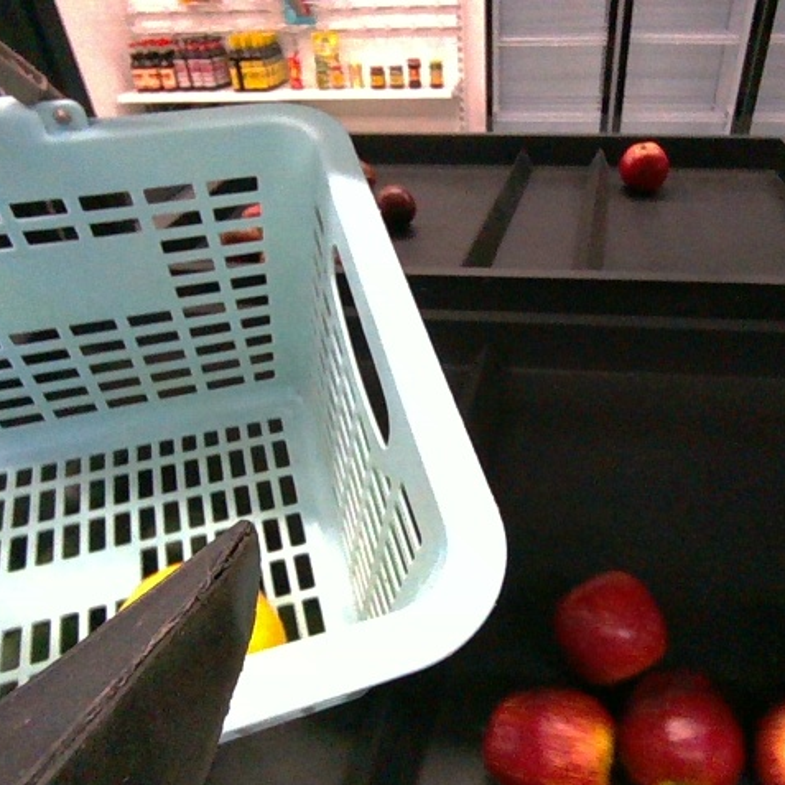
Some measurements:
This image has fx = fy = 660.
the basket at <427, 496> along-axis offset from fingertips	9 centimetres
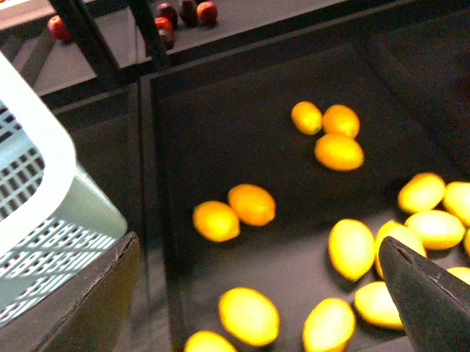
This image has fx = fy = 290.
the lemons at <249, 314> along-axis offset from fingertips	16 centimetres
